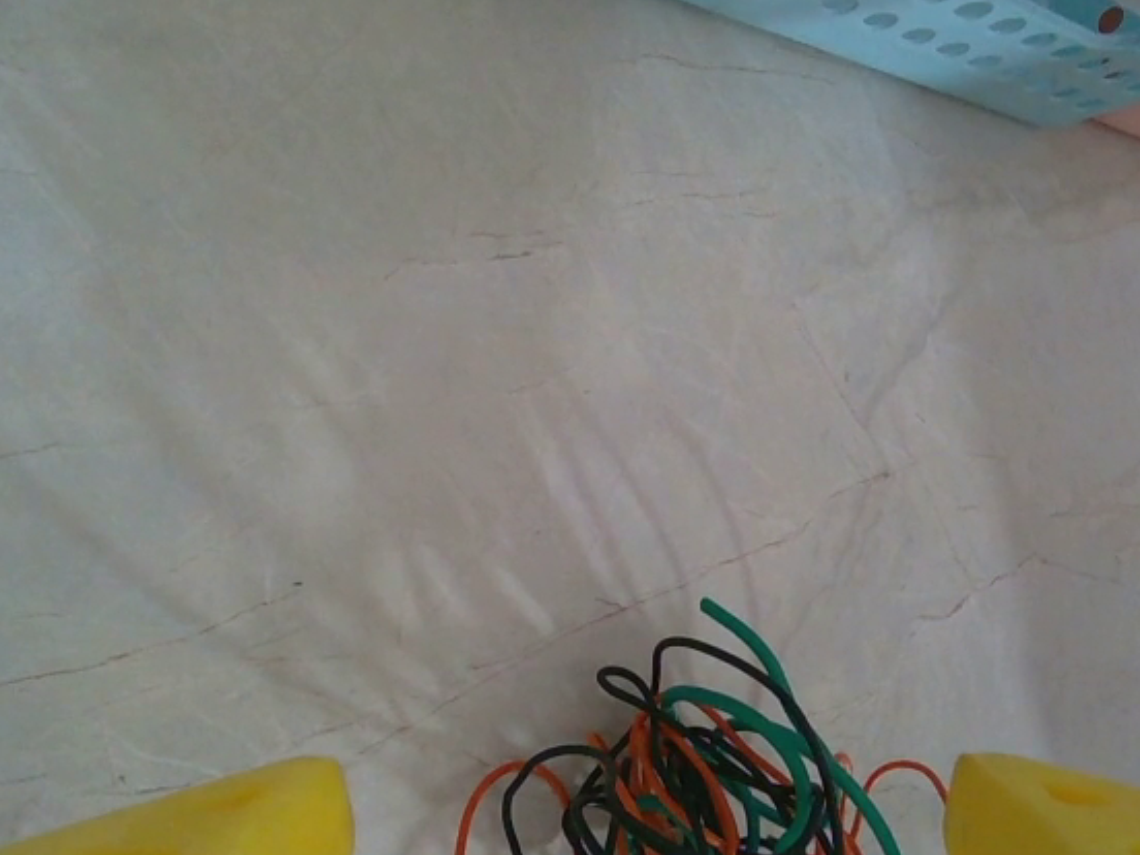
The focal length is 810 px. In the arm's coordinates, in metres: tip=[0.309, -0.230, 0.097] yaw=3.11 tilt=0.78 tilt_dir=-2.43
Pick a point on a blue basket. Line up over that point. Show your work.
Blue basket: pixel (1027, 56)
Where the gripper would land: (406, 692)
Offset right in the image: about 0.154 m
Offset up in the image: about 0.156 m
Image right, in the arm's axes = (cos(yaw), sin(yaw)) = (cos(3.11), sin(3.11)) = (-1.000, 0.032)
Image up, in the arm's axes = (-sin(yaw), cos(yaw)) = (-0.032, -1.000)
Move = offset right * image right + offset up * image up = 0.154 * (-1.000, 0.032) + 0.156 * (-0.032, -1.000) = (-0.159, -0.151) m
New position = tip + move = (0.309, -0.230) + (-0.159, -0.151) = (0.150, -0.381) m
Distance to move = sqrt((-0.159)^2 + (-0.151)^2) = 0.219 m
Already lined up (within 0.02 m)? 0.219 >= 0.02, so no
